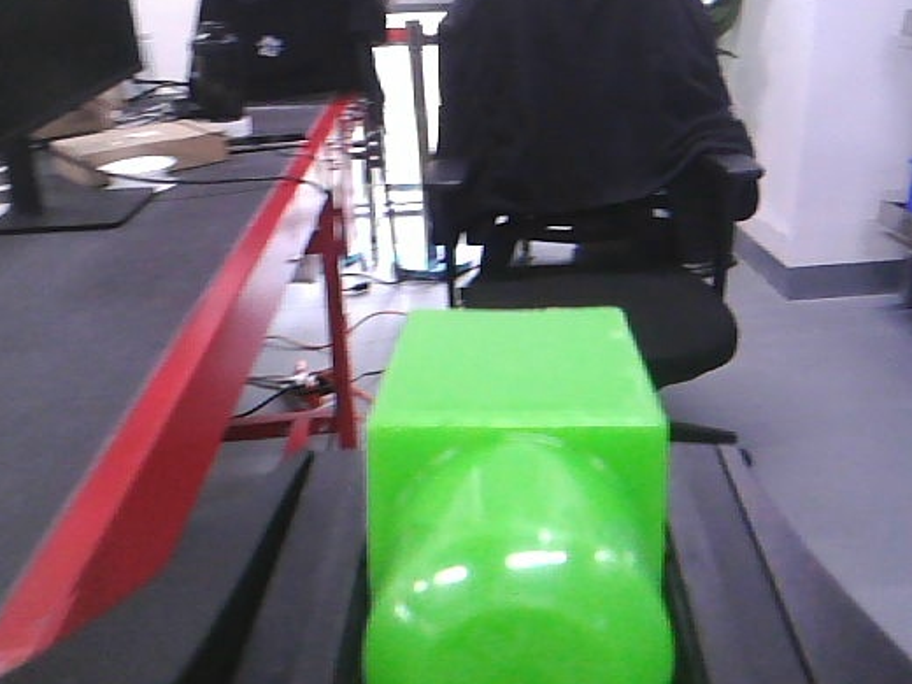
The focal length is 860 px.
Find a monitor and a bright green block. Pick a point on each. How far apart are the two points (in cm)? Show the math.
Monitor: at (37, 14), depth ≈ 104.9 cm
Bright green block: at (514, 383), depth ≈ 9.6 cm
Offset across the image ≈ 63.5 cm
Depth offset = 104.9 − 9.6 = 95.3 cm
Total distance = √(offset across the image² + depth offset²) = √(63.5² + 95.3²) = 114.5 cm
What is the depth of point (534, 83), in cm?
172.0
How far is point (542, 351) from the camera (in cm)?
10.4
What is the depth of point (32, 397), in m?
0.716
